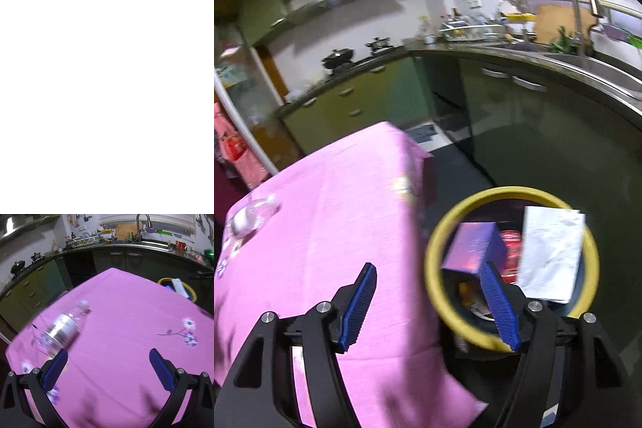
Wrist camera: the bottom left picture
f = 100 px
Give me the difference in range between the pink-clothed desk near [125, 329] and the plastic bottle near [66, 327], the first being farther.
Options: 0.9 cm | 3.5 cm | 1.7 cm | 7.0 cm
3.5 cm
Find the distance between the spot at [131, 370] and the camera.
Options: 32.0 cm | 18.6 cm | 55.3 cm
18.6 cm
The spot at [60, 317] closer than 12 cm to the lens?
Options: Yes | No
No
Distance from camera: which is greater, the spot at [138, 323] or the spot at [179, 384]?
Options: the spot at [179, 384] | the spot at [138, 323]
the spot at [138, 323]
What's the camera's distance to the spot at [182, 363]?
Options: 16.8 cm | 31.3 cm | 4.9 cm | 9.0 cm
16.8 cm
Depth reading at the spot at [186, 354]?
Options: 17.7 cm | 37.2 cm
17.7 cm
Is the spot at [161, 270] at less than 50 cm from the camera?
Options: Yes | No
No
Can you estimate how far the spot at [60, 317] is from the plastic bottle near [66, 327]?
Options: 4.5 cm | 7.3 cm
4.5 cm
